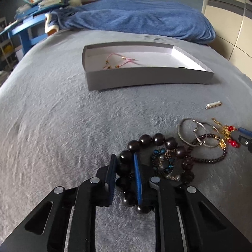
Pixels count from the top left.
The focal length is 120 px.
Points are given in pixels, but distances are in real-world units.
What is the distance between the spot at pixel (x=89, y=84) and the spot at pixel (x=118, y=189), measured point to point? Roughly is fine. 149 millimetres
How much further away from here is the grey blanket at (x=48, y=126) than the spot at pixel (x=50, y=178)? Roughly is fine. 41 millimetres
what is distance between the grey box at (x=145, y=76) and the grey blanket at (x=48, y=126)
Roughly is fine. 168 millimetres
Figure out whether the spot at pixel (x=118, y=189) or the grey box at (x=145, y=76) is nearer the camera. The spot at pixel (x=118, y=189)
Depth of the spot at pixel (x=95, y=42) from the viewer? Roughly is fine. 385 millimetres
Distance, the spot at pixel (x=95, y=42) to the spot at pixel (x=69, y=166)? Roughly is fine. 472 millimetres
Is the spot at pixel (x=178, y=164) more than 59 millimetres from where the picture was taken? Yes
